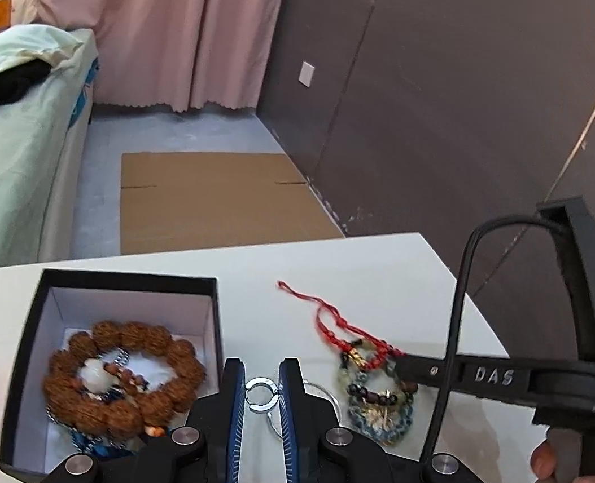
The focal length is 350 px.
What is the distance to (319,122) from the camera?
1.23 m

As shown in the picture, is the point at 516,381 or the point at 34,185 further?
the point at 34,185

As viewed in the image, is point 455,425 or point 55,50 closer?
point 455,425

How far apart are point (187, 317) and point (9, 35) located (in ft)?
2.49

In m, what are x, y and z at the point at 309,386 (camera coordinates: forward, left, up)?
(0.222, -0.009, -0.098)

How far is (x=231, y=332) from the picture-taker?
9.34 inches

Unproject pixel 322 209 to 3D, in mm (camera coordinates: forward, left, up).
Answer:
(1220, -89, 113)

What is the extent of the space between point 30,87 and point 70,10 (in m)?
0.79

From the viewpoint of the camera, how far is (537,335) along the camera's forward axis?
0.55 metres

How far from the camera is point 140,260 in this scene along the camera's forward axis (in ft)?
0.86

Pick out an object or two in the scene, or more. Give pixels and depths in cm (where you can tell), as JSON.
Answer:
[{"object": "white table", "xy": [368, 270], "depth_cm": 32.9}, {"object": "small silver ring", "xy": [261, 397]}, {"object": "chunky brown bead bracelet", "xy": [121, 376]}]

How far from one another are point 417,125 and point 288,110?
2.434ft

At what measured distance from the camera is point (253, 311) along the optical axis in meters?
0.26

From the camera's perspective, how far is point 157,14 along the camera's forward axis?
3.731 ft

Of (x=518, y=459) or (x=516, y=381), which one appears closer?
(x=516, y=381)

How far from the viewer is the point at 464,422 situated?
0.742 ft

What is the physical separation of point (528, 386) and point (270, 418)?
14.9cm

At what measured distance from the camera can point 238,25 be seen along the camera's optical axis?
1318mm
